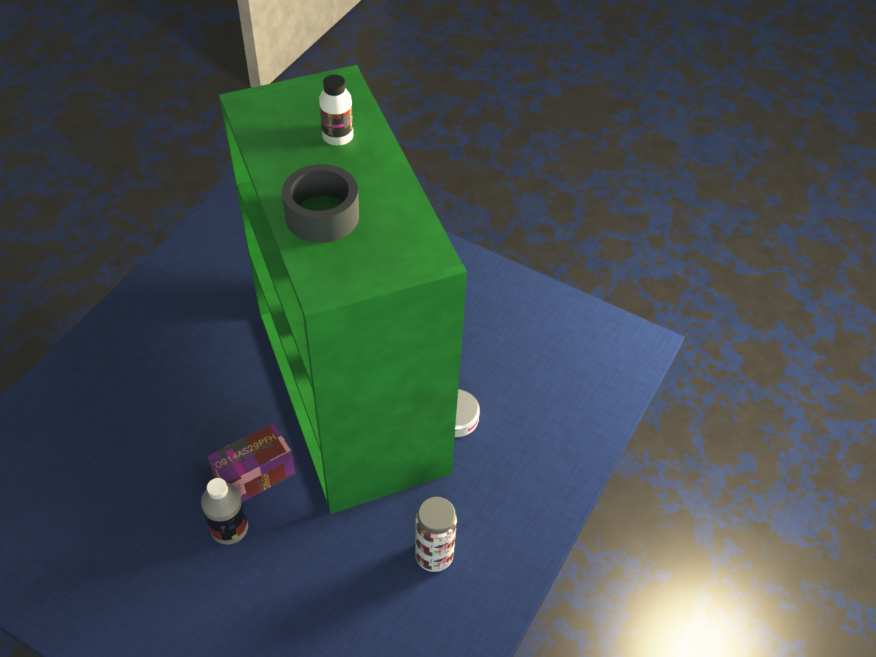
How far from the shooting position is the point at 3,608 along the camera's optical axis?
1.546 m

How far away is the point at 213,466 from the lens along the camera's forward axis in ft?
5.330

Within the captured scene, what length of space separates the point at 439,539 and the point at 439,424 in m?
0.180

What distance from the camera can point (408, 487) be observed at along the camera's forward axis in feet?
5.543

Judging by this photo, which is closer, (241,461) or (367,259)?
(367,259)

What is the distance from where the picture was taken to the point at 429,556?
155.3 cm

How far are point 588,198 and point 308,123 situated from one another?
1738 millimetres

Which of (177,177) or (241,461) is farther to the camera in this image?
(177,177)

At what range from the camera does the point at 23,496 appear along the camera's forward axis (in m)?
1.665

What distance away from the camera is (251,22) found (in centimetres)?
312.3

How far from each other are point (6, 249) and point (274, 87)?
1.703 meters

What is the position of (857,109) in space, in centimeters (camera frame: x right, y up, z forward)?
(141.9, 74.0, 336.3)

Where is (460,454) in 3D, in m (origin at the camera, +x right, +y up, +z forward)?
(0.039, -0.220, 1.736)

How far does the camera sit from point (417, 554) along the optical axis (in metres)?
1.585

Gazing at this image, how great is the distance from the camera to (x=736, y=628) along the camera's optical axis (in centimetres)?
224.2

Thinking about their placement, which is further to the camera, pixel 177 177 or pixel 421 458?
pixel 177 177

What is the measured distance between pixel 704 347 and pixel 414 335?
61.85 inches

